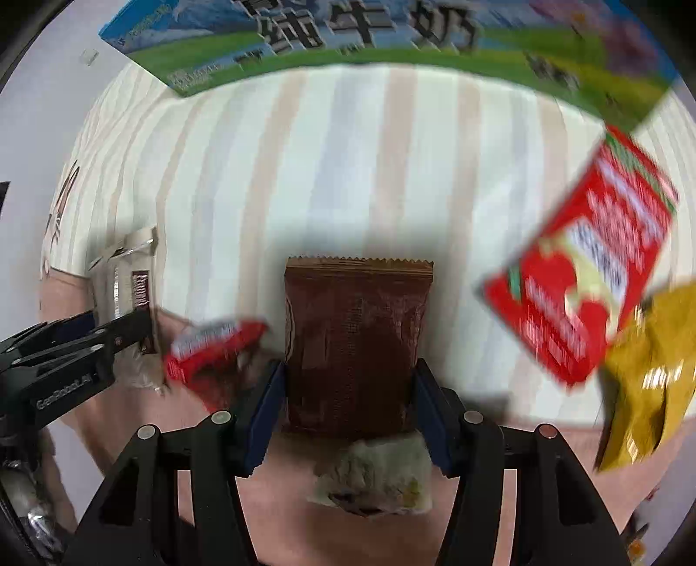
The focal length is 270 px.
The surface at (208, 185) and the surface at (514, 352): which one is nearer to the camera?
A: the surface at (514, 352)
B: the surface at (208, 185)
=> A
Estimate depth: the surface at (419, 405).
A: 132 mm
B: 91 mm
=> B
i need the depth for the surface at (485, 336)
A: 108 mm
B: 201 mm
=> A
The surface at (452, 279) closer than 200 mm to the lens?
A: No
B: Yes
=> B
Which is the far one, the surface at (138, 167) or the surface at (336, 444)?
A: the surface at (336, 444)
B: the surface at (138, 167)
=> B
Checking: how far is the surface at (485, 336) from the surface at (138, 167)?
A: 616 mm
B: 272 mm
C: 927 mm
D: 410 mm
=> B
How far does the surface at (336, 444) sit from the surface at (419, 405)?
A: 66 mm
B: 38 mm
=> A
